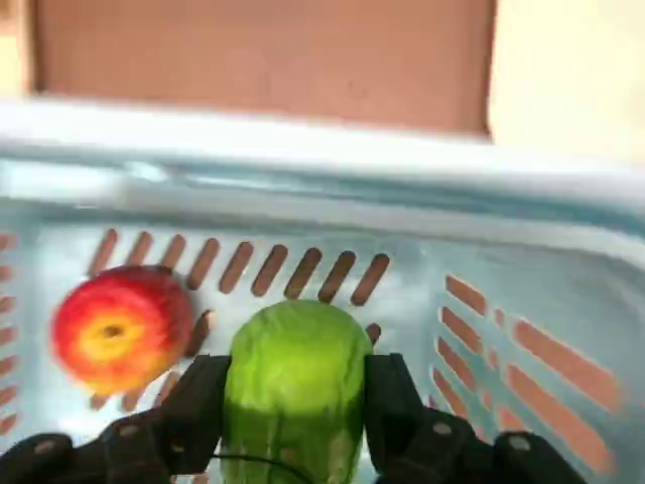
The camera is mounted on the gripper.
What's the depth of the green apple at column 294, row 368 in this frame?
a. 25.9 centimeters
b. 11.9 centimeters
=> b
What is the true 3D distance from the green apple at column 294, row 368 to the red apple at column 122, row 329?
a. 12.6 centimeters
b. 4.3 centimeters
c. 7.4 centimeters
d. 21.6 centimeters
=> a
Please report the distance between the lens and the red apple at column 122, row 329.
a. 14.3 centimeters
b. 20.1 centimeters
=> b
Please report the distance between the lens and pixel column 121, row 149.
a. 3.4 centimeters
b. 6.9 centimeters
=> b
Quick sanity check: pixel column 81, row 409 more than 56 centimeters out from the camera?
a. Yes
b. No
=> b
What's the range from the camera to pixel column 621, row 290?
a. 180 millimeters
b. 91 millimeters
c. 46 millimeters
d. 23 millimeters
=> b
